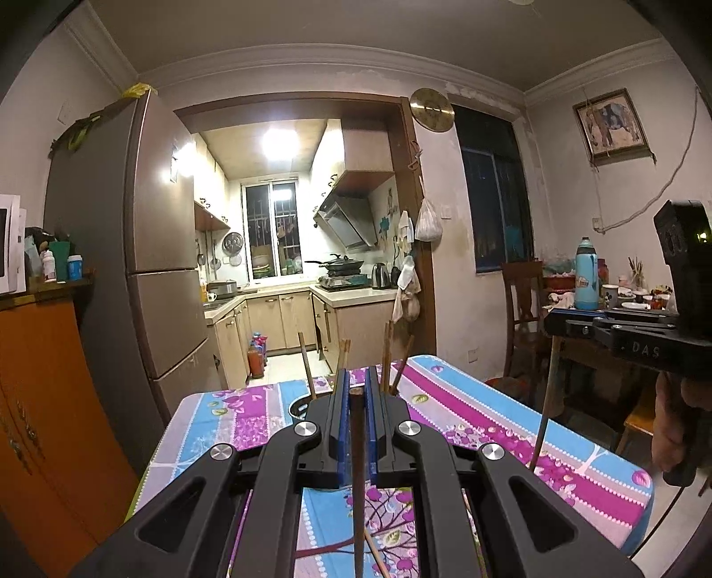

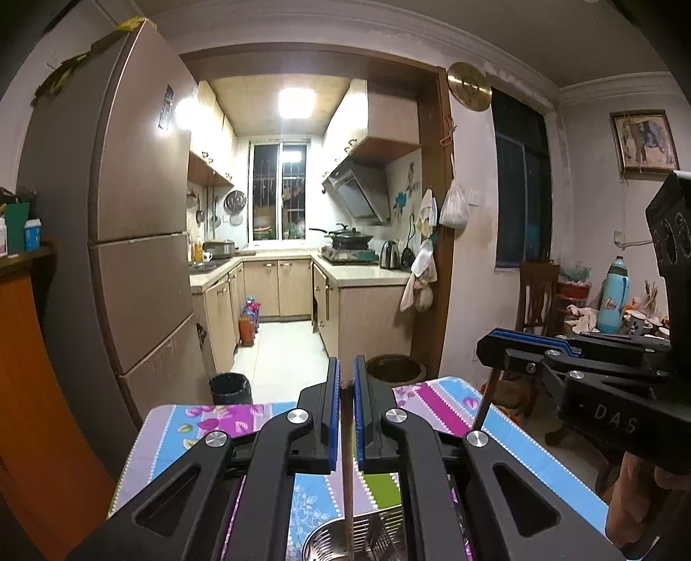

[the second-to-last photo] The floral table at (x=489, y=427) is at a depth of 44 centimetres.
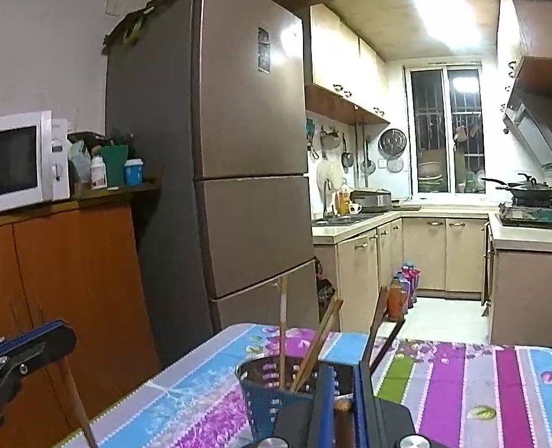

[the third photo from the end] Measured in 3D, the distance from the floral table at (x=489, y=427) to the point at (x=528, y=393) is 147 centimetres.
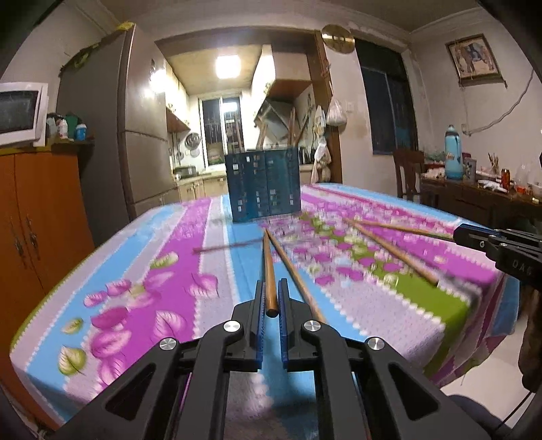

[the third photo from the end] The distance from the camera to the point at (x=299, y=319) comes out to 311 centimetres.
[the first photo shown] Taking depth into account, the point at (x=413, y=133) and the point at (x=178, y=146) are 136 centimetres apart.
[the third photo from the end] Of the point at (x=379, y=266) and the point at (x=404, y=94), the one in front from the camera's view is the point at (x=404, y=94).
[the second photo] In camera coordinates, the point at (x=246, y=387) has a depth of 136 centimetres.
